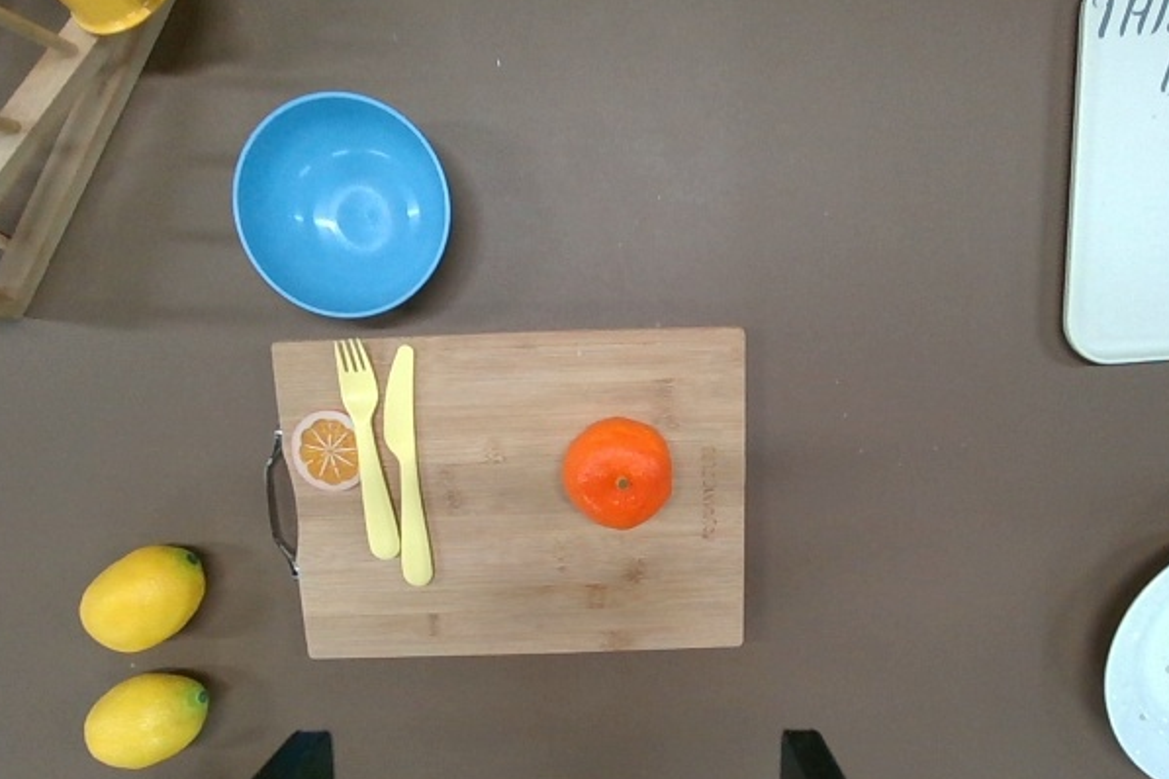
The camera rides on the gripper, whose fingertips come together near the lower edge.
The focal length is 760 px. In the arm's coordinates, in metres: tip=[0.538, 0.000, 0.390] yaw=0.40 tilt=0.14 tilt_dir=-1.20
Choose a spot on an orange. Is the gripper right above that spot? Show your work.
Orange: pixel (615, 466)
Where the gripper would land: (593, 435)
Offset right in the image ≈ 0.014 m
Offset up in the image ≈ -0.017 m
Image right, in the arm's axes = (cos(yaw), sin(yaw)) = (cos(0.40), sin(0.40)) = (0.921, 0.389)
Image up, in the arm's axes = (-sin(yaw), cos(yaw)) = (-0.389, 0.921)
Move = offset right × image right + offset up × image up = 0.014 × (0.921, 0.389) + (-0.017) × (-0.389, 0.921) = (0.020, -0.010) m
Target = tip + move = (0.538, 0.000) + (0.020, -0.010) = (0.558, -0.010) m
Distance to move = √(0.020² + (-0.010)²) = 0.022 m
Lined up (within 0.02 m)? 0.022 ≥ 0.02, so no
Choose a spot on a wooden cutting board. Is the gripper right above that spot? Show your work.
Wooden cutting board: pixel (533, 580)
Where the gripper would land: (593, 435)
Offset right in the image ≈ -0.048 m
Offset up in the image ≈ -0.116 m
Image right, in the arm's axes = (cos(yaw), sin(yaw)) = (cos(0.40), sin(0.40)) = (0.921, 0.389)
Image up, in the arm's axes = (-sin(yaw), cos(yaw)) = (-0.389, 0.921)
Move = offset right × image right + offset up × image up = -0.048 × (0.921, 0.389) + (-0.116) × (-0.389, 0.921) = (0.001, -0.126) m
Target = tip + move = (0.538, 0.000) + (0.001, -0.126) = (0.539, -0.126) m
Distance to move = √(0.001² + (-0.126)²) = 0.126 m
Lined up (within 0.02 m)? 0.126 ≥ 0.02, so no
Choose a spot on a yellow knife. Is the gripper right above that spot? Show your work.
Yellow knife: pixel (398, 398)
Where the gripper would land: (593, 435)
Offset right in the image ≈ -0.137 m
Offset up in the image ≈ 0.022 m
Image right, in the arm's axes = (cos(yaw), sin(yaw)) = (cos(0.40), sin(0.40)) = (0.921, 0.389)
Image up, in the arm's axes = (-sin(yaw), cos(yaw)) = (-0.389, 0.921)
Move = offset right × image right + offset up × image up = -0.137 × (0.921, 0.389) + 0.022 × (-0.389, 0.921) = (-0.135, -0.033) m
Target = tip + move = (0.538, 0.000) + (-0.135, -0.033) = (0.403, -0.033) m
Distance to move = √((-0.135)² + (-0.033)²) = 0.139 m
Lined up (within 0.02 m)? 0.139 ≥ 0.02, so no
